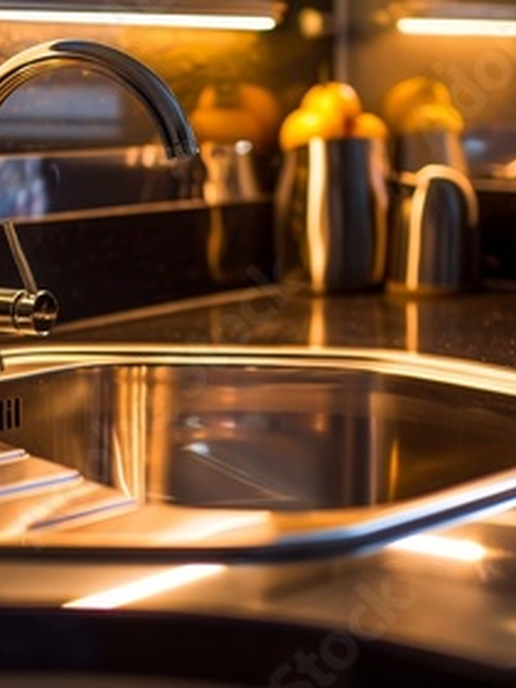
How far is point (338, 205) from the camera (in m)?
1.97
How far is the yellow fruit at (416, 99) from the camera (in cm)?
205.9
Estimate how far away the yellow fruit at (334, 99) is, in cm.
199.2
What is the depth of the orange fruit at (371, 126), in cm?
198.7
